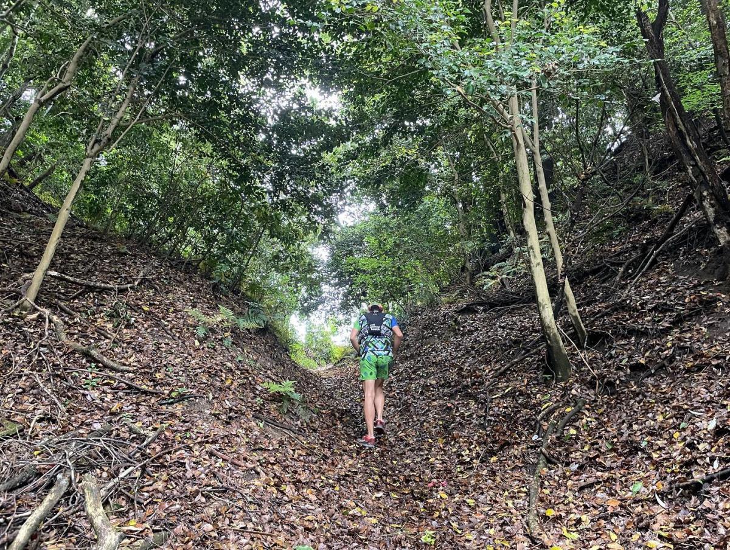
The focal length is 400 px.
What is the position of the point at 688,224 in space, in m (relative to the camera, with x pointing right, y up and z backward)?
(5.60, 0.88, -6.84)

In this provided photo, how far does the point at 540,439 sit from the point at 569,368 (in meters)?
1.34

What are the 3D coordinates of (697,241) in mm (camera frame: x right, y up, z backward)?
(5522, 561, -6562)

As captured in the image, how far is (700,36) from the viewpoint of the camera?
9.80m

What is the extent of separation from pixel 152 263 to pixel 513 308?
8.79 meters

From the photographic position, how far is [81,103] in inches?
282

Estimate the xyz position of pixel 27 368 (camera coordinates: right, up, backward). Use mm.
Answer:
(-3829, -1065, -4477)

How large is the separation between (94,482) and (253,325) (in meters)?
5.68

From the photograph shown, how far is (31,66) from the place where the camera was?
23.5 ft

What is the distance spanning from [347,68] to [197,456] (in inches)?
302

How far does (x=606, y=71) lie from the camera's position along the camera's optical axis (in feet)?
17.8

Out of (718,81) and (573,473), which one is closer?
(573,473)

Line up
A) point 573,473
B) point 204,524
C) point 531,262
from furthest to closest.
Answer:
point 531,262
point 573,473
point 204,524

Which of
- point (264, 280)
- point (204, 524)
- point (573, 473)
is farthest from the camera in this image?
point (264, 280)

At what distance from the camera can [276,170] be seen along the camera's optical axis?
8.70 metres

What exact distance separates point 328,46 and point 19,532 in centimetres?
898

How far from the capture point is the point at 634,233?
8406mm

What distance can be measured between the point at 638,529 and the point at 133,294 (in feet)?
25.2

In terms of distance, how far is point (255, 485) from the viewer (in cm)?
398

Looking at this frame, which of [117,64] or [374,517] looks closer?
[374,517]

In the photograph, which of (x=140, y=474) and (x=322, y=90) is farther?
(x=322, y=90)

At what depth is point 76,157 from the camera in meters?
9.34

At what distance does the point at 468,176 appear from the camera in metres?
10.8
